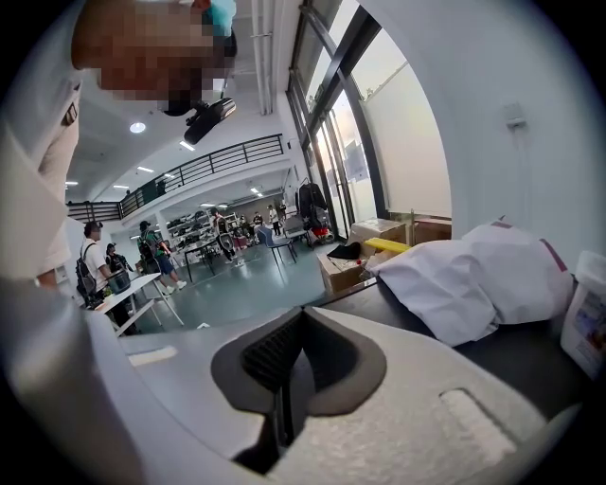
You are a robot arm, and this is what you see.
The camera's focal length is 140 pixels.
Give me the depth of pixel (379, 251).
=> I'd estimate 0.97m.
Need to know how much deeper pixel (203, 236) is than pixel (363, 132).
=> That's about 2.92m.
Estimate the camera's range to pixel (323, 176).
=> It's about 2.78m away.
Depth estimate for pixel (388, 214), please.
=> Its depth is about 1.42m.
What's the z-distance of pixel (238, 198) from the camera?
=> The camera is 5.18m from pixel (238, 198).
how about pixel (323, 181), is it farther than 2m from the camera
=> Yes.
